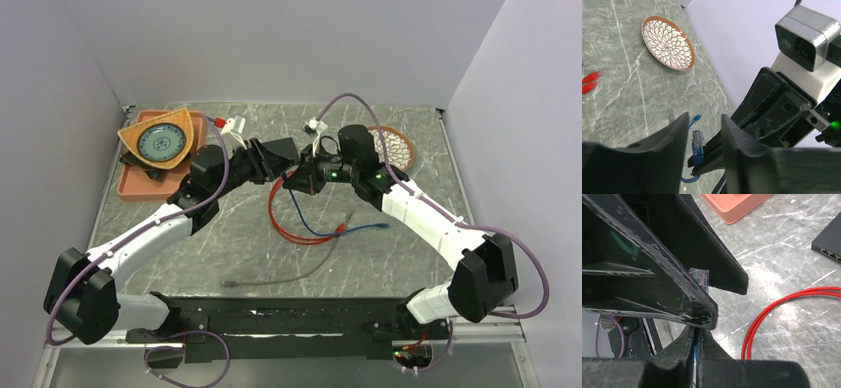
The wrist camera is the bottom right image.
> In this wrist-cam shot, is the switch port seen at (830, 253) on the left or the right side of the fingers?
Right
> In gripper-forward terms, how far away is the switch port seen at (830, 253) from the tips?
19.0 cm
